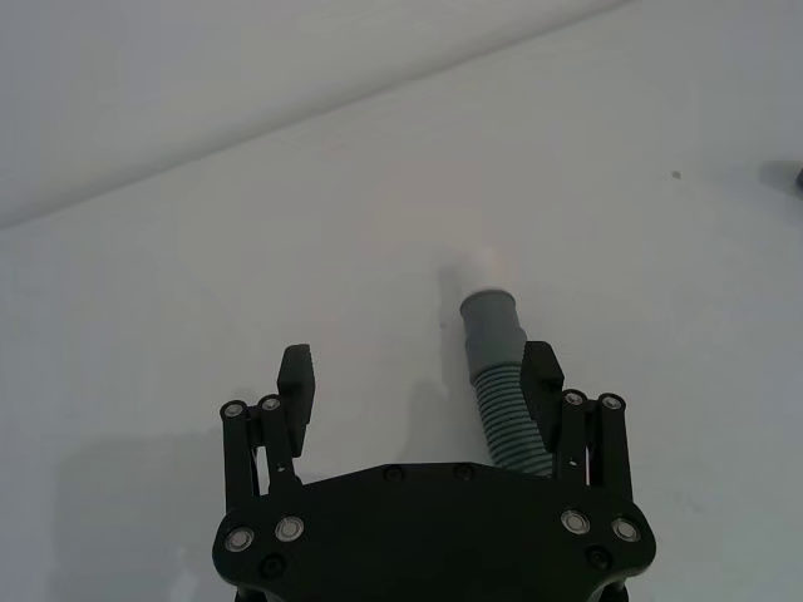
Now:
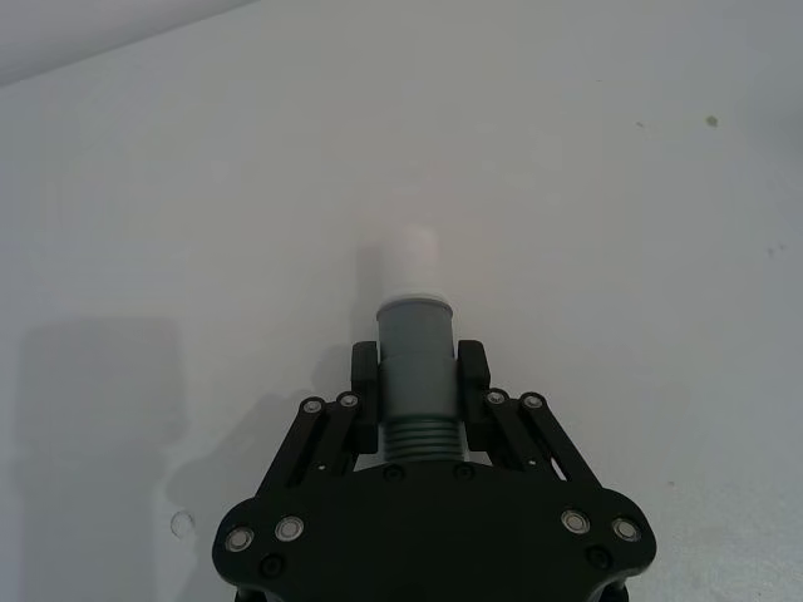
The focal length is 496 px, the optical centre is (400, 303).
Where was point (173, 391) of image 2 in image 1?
hidden
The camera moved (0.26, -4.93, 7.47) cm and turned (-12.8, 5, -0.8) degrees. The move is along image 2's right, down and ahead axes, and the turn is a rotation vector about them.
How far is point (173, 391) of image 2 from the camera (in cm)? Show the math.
Same point in image 1: hidden, so can't triangulate
Depth by eye ≈ 18.9 cm
